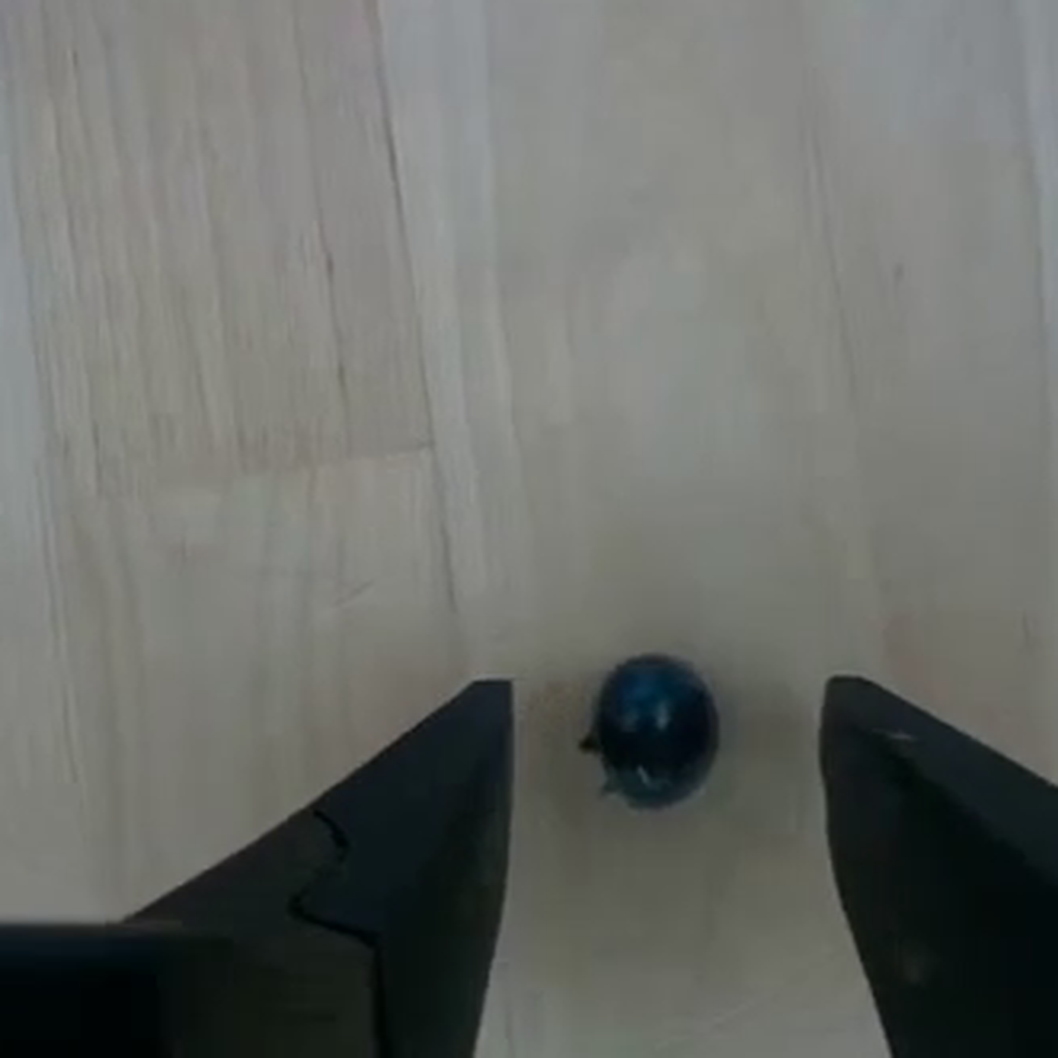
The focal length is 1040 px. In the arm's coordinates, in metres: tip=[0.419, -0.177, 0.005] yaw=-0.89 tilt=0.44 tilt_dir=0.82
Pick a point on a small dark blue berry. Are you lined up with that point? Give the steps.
Small dark blue berry: at (650, 733)
Where the gripper would land: (645, 730)
Offset right in the picture ≈ 0.001 m
Offset up in the picture ≈ -0.001 m
Picture right, in the arm's axes = (cos(yaw), sin(yaw)) = (cos(-0.89), sin(-0.89)) = (0.629, -0.777)
Picture up, in the arm's axes = (-sin(yaw), cos(yaw)) = (0.777, 0.629)
Move = offset right · picture right + offset up · picture up = 0.001 · (0.629, -0.777) + (-0.001) · (0.777, 0.629) = (0.000, -0.001) m
Target = tip + move = (0.419, -0.177) + (0.000, -0.001) = (0.419, -0.178) m
Length of the move = √(0.000² + (-0.001)²) = 0.001 m
Lined up (within 0.02 m)? 0.001 < 0.02, so yes
